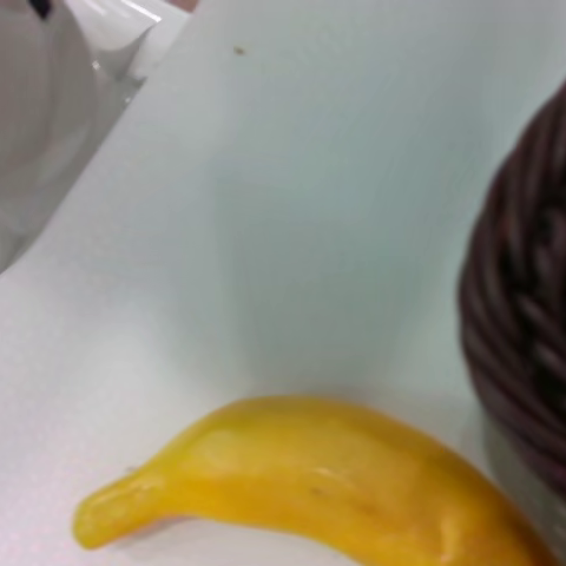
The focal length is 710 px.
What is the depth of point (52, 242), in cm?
23.7
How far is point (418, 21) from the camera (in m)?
0.252
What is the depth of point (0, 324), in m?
0.231
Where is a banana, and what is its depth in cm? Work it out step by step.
Position in the image: (330, 484)
Opposite edges: (315, 539), (324, 399)
Size in the image = √((324 - 315)² + (539 - 399)²) = 140 px
Physical size ≈ 3.7 cm
Depth = focal length × physical size / size in the image = 710 × 3.7 / 140 = 18.8 cm
